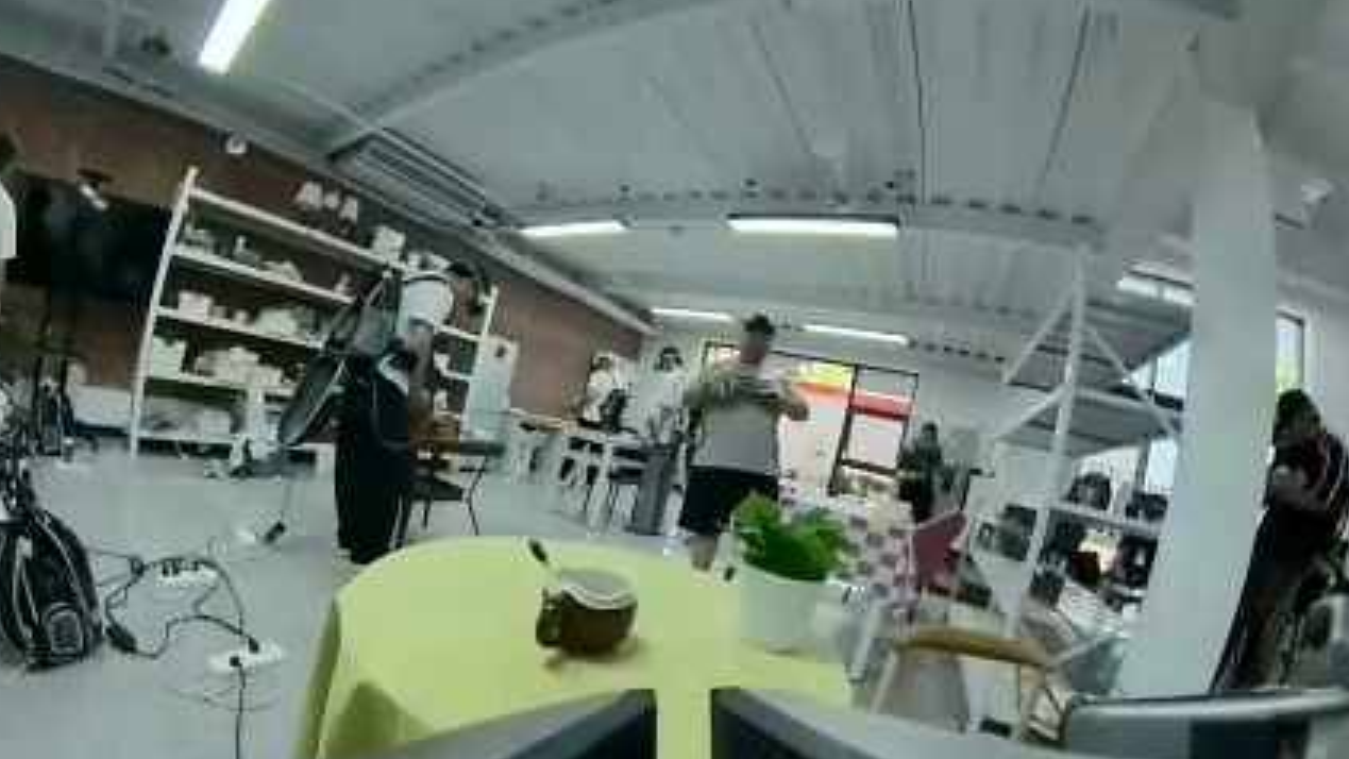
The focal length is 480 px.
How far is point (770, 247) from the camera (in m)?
4.060
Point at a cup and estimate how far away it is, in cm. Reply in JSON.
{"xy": [588, 620], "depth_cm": 43.1}
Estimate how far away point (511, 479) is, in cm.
473.2
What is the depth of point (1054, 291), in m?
3.240
